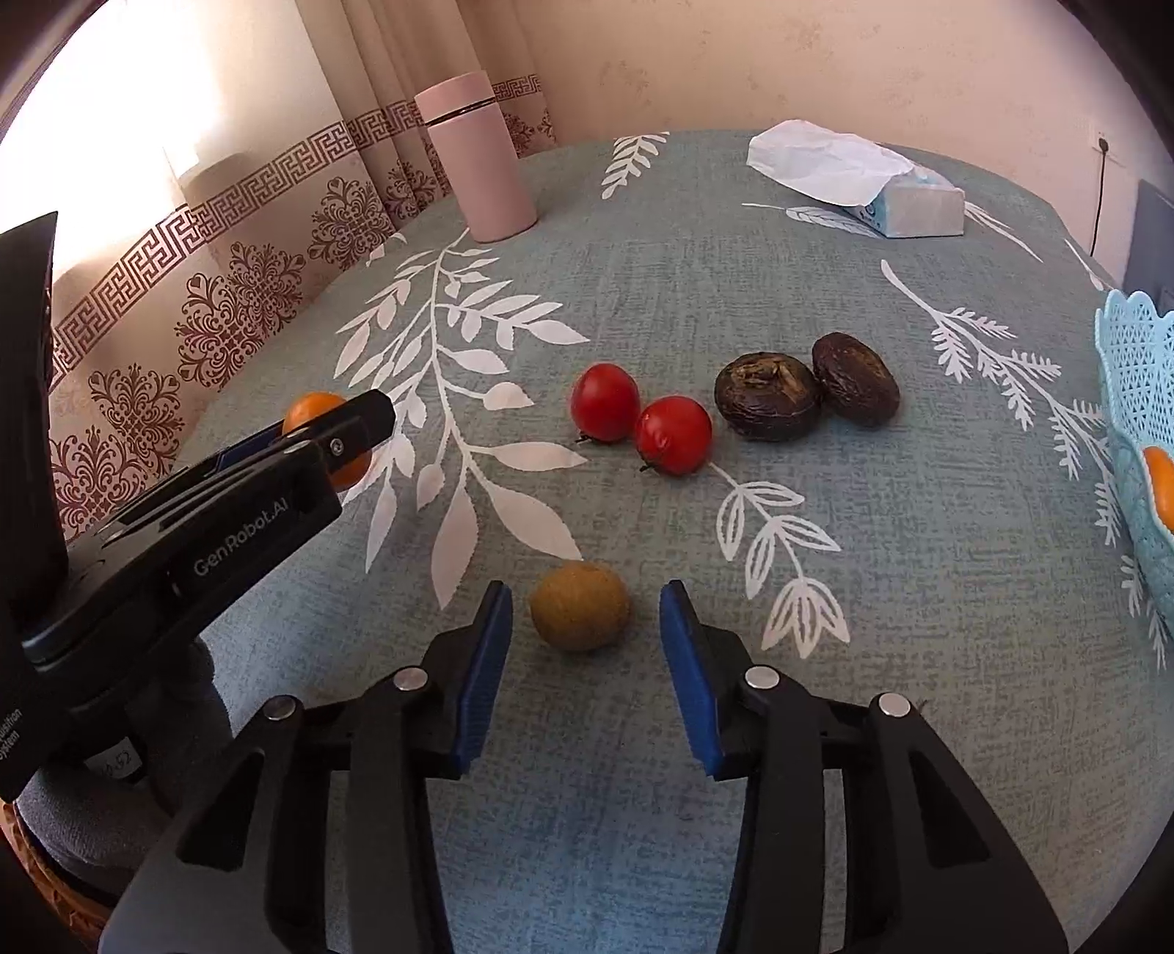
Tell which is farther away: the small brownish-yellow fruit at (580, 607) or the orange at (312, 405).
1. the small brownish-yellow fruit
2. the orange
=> 2. the orange
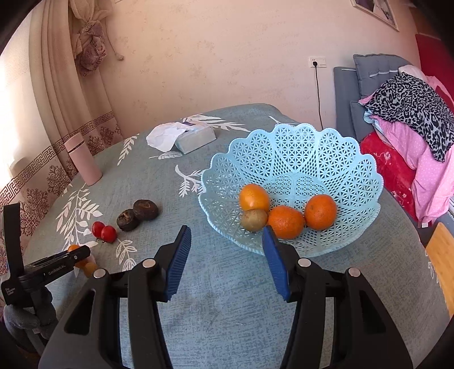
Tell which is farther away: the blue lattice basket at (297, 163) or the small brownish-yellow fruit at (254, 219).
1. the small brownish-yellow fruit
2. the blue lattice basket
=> 2. the blue lattice basket
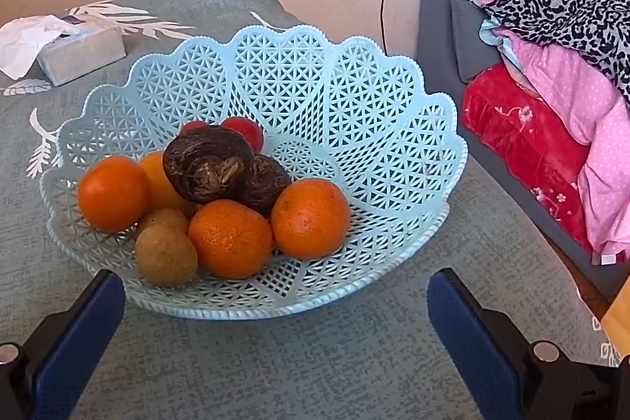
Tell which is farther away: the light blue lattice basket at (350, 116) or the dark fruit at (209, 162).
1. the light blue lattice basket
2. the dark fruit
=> 1. the light blue lattice basket
